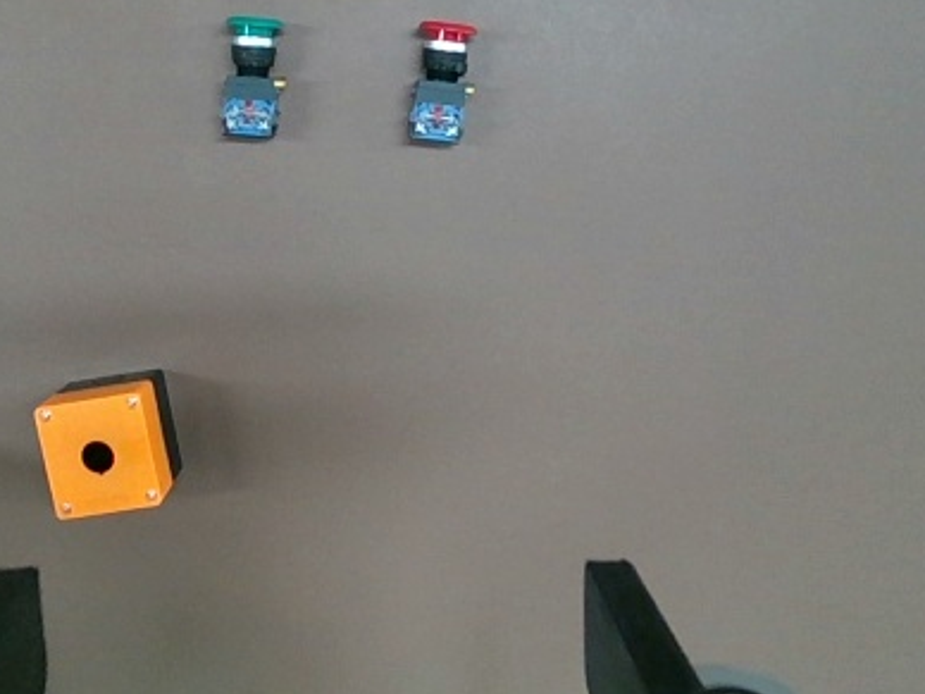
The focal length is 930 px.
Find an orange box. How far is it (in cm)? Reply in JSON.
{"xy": [108, 430], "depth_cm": 60.1}
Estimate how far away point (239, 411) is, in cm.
66.1
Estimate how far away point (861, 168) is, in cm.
62.7
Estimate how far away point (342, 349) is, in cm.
65.3
